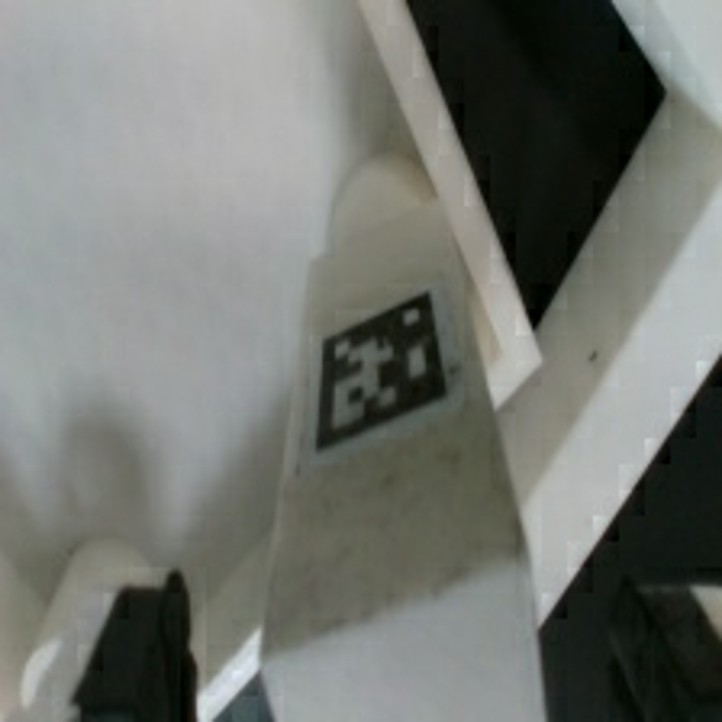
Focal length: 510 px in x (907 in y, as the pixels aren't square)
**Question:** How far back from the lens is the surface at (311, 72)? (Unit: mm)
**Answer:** ~129 millimetres.

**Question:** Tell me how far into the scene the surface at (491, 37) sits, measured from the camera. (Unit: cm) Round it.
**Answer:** ~13 centimetres.

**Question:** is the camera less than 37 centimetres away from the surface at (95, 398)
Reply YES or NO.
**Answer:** YES.

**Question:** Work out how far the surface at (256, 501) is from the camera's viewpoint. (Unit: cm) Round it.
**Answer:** ~17 centimetres.

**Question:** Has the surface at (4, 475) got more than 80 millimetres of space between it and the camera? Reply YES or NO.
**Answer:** YES.

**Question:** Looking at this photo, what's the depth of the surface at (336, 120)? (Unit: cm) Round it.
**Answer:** ~13 centimetres.

